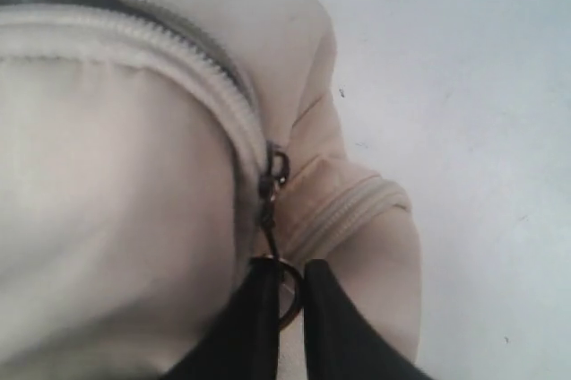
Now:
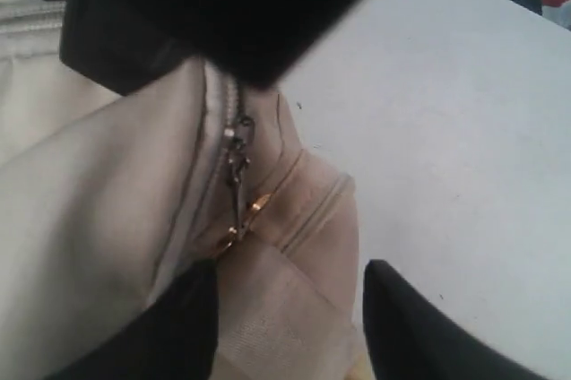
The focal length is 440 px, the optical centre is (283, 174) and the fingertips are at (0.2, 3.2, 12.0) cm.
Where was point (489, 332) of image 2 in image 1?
out of view
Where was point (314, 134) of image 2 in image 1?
[357, 130]
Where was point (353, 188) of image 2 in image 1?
[407, 206]
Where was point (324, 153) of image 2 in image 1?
[369, 158]
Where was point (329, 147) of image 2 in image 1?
[375, 146]
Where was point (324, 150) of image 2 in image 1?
[368, 149]
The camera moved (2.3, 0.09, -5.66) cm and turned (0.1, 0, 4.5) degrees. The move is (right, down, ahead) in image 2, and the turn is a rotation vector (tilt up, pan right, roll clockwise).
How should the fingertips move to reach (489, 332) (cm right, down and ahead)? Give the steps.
Same point in image 1: out of view, so can't triangulate
Depth by eye ≈ 28.9 cm
Right of the camera ≈ 13.4 cm
Down from the camera ≈ 10.3 cm
Offset = (right, down, depth) − fingertips = (13.4, 10.3, 28.9) − (0.2, 3.2, 12.0) = (13.2, 7.1, 16.9) cm
Would the fingertips close on that exact spot? no
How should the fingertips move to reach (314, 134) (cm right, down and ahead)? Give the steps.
Same point in image 1: (357, 130)
Lens distortion: small
Without the rotation = (357, 130) rotated by (-0.1, 0, -4.5) degrees = (353, 125)
Disparity in x = 353 − 314 = 39 px
Pixels from centre = 353 − 283 = 70 px
Depth = (focal length × move right − pixels from centre × move ahead) / disparity = (440 × 2.3 − 70 × (-5.66)) / 39 = (1012 − (-396.2)) / 39 = 1408.2 / 39 = 36.1 cm
Right of the camera = (x − centre x) × depth / focal length = (314 − 283) × 36.1 / 440 = 2.5 cm
Down from the camera = (y − centre y) × depth / focal length = (134 − 174) × 36.1 / 440 = -3.3 cm
Offset = (right, down, depth) − fingertips = (2.5, -3.3, 36.1) − (0.2, 3.2, 12.0) = (2.3, -6.5, 24.1) cm
Would the fingertips close on that exact spot? no
